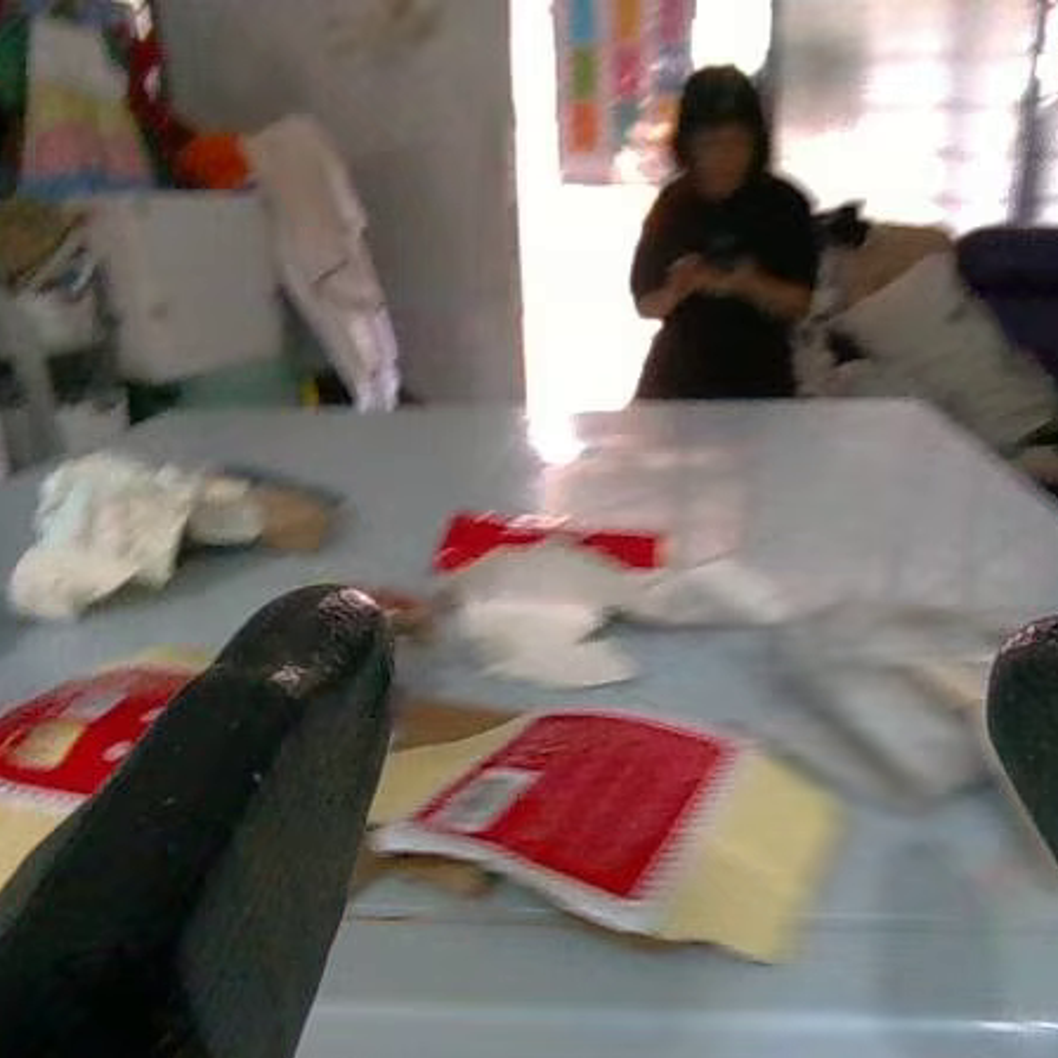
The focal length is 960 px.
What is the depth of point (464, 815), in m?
0.293
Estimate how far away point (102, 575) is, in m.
0.465
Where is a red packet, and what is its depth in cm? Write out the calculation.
Location: (475, 532)
Edges: (442, 543), (662, 540)
Size in pixels = sqrt((662 - 442)^2 + (543 - 540)^2) = 220 px
Real size ≈ 10.9 cm
Depth = focal length * real size / size in pixels = 960 * 10.9 / 220 = 47.6 cm
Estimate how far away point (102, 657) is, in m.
0.425
